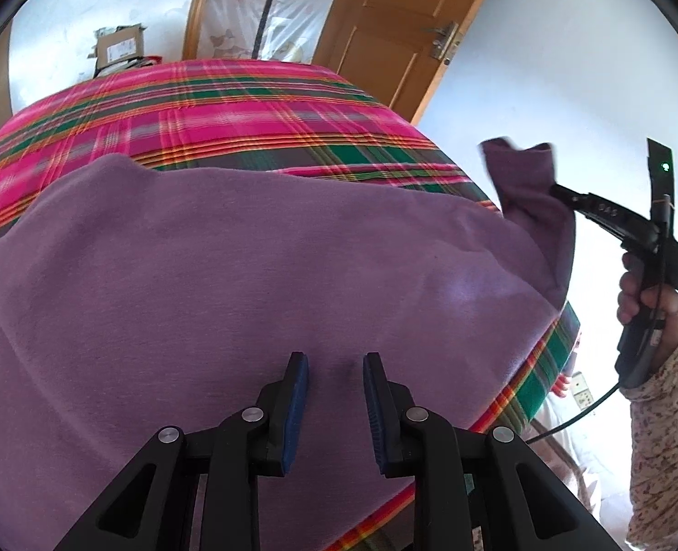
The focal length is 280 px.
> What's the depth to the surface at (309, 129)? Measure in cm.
29.1
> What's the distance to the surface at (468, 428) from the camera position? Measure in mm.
139
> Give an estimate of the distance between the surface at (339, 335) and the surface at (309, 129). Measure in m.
0.251
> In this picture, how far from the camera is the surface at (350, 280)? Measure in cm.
16.0
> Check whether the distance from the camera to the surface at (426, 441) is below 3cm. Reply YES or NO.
NO
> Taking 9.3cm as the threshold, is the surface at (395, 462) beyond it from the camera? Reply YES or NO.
NO
